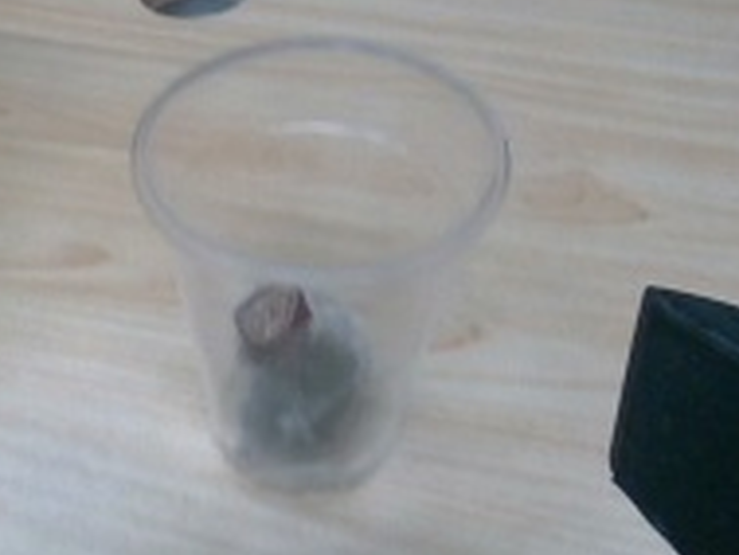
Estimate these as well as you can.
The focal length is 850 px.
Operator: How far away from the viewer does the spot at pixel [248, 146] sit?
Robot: 190 mm
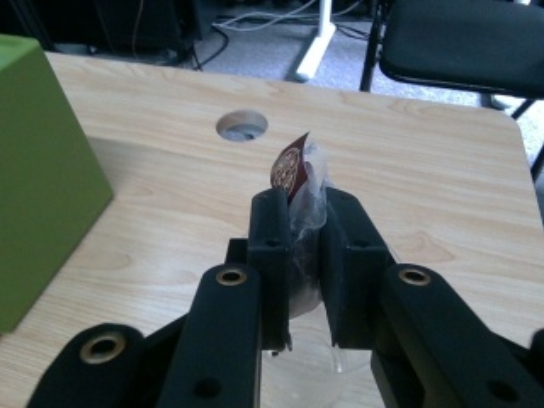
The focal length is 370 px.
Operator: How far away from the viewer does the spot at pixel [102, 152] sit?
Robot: 334 mm
